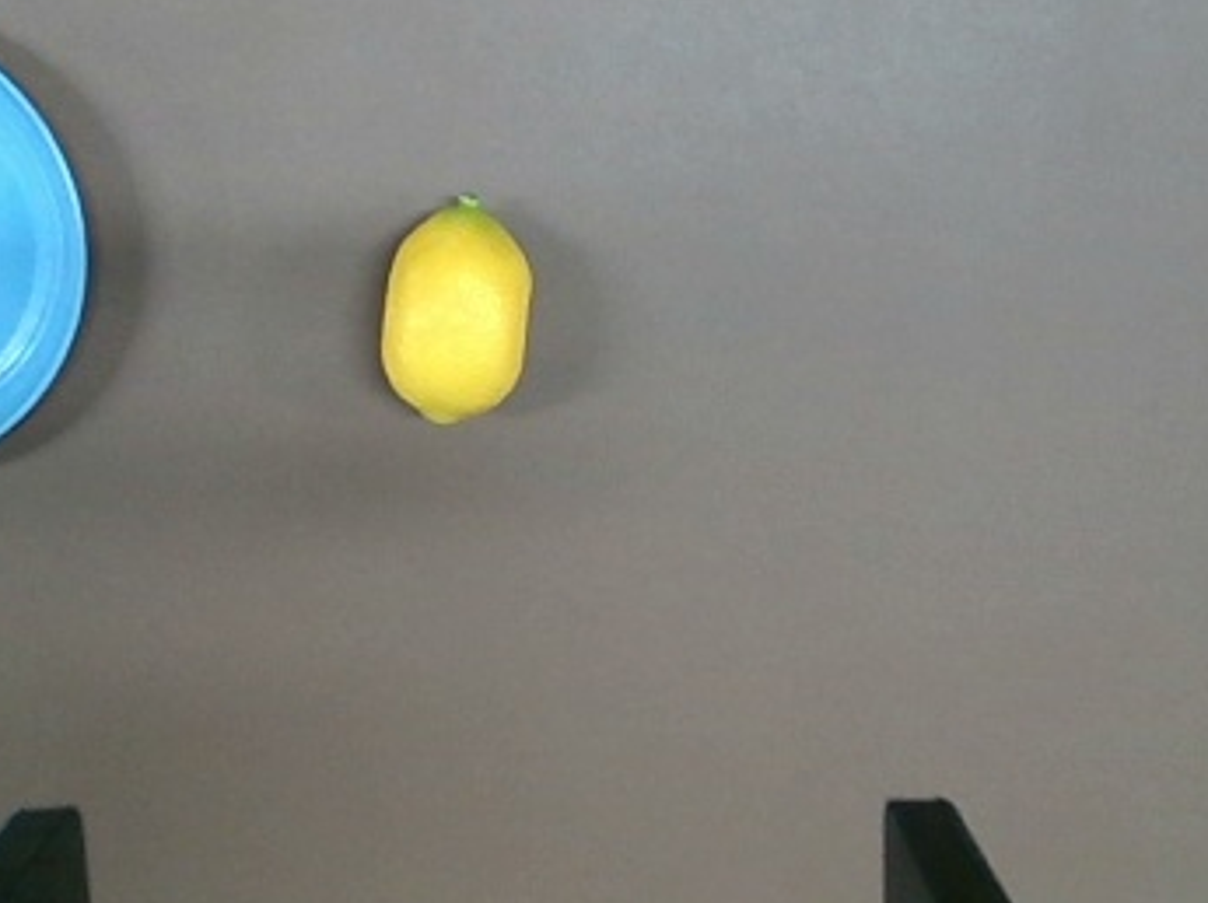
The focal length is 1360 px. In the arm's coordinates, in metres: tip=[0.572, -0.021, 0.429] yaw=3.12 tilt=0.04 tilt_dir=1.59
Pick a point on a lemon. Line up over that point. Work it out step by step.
Lemon: at (456, 295)
Spot straight below the gripper: (542, 309)
Error right in the picture ≈ -0.032 m
Error up in the picture ≈ 0.015 m
Picture right, in the arm's axes = (cos(yaw), sin(yaw)) = (cos(3.12), sin(3.12)) = (-1.000, 0.022)
Picture up, in the arm's axes = (-sin(yaw), cos(yaw)) = (-0.022, -1.000)
Move = error right × picture right + error up × picture up = -0.032 × (-1.000, 0.022) + 0.015 × (-0.022, -1.000) = (0.032, -0.016) m
New position = tip + move = (0.572, -0.021) + (0.032, -0.016) = (0.604, -0.037) m
Length of the move = √(0.032² + (-0.016)²) = 0.036 m
Lined up before moving (within 0.02 m)? 0.036 ≥ 0.02, so no
